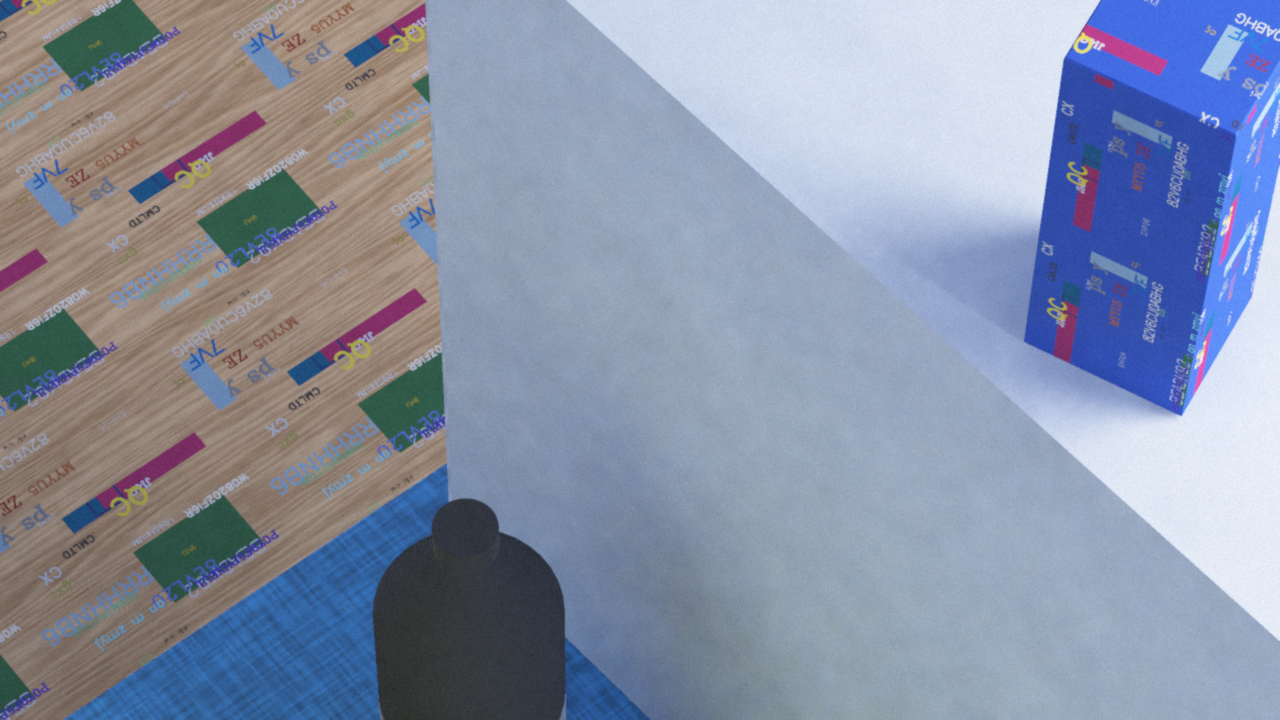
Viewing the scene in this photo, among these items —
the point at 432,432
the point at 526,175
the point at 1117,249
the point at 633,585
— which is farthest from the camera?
the point at 432,432

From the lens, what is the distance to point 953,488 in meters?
2.117

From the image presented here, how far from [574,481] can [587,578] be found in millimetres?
85

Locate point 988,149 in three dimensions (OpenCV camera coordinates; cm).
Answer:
(14.2, -8.5, 208.3)

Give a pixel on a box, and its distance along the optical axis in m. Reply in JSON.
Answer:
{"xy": [1157, 190], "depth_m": 1.901}

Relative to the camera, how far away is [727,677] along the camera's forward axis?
2458mm

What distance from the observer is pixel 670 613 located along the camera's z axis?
8.086 ft

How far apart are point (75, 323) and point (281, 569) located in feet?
0.806

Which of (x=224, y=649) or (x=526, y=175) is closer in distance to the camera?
(x=526, y=175)

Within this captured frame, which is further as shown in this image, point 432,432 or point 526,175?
point 432,432

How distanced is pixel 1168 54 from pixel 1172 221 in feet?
0.248

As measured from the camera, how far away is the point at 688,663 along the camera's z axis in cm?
248.8

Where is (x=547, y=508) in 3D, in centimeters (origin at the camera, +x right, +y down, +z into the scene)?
(-4.5, 7.3, 250.8)

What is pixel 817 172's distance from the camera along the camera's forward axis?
207.6 centimetres

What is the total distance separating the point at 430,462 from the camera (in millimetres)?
3512

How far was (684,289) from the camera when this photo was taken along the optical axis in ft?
7.247

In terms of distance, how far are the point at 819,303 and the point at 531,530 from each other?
468 mm

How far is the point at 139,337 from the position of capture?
356.2cm
